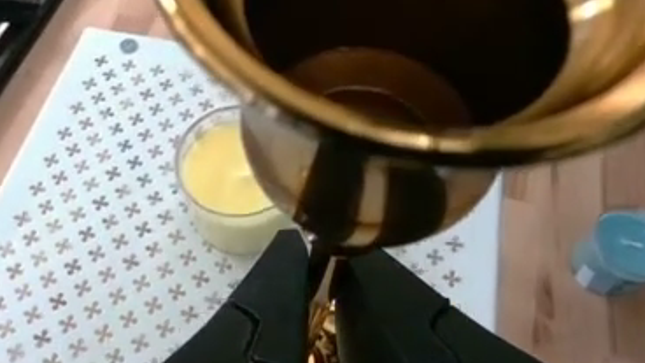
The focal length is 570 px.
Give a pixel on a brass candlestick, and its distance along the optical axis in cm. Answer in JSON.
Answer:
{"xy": [439, 27], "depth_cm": 9.5}

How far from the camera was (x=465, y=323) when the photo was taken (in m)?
0.07

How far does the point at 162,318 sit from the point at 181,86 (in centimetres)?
11.9

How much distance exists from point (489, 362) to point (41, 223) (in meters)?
0.23

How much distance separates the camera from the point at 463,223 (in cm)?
25.6

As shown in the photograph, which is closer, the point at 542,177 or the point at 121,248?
the point at 121,248

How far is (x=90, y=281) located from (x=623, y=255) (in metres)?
0.33

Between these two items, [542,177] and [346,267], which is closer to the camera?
[346,267]

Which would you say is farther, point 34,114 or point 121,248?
point 34,114

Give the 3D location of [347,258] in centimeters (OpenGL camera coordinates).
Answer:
(0.4, -1.2, -9.2)

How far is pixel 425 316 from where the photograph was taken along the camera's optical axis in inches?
2.88

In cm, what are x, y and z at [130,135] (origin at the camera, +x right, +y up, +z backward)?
(-9.4, 2.2, -26.8)

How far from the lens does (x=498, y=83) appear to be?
91mm

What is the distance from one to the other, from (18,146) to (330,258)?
17.18 inches

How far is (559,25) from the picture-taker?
0.08 meters

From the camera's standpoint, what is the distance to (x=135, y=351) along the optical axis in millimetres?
220

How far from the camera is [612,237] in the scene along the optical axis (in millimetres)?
391

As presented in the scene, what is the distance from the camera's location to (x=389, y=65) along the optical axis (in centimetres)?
9.9
